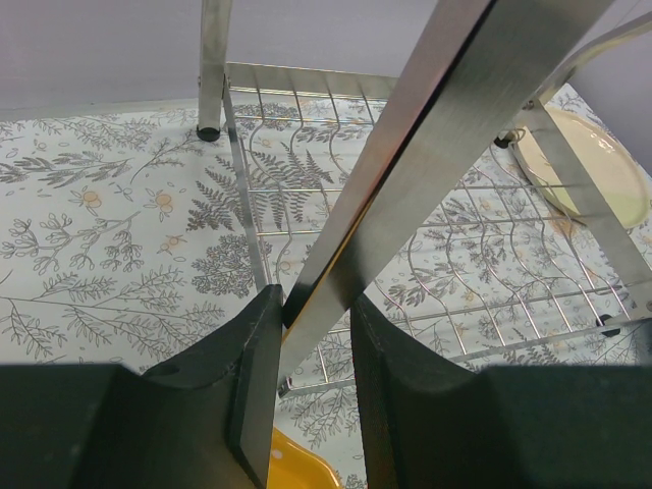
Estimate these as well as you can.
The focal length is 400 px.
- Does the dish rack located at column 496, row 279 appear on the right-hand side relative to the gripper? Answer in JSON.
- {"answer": true}
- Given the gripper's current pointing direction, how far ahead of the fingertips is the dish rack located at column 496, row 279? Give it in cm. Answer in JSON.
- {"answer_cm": 15.7}
